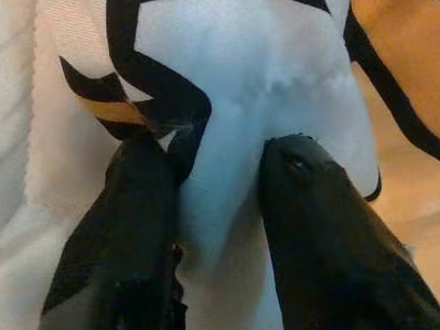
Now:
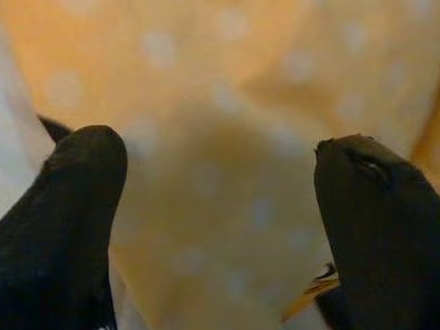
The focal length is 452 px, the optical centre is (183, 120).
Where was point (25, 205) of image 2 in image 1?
on the gripper
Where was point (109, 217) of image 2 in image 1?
on the gripper
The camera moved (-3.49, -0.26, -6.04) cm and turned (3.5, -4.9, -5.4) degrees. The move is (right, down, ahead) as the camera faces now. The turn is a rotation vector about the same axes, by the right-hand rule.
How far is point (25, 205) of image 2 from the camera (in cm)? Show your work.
In image 1: it moves with the camera, so can't triangulate
Estimated depth ≈ 7.2 cm
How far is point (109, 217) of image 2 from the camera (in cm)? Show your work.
In image 1: it moves with the camera, so can't triangulate
Estimated depth ≈ 9.3 cm
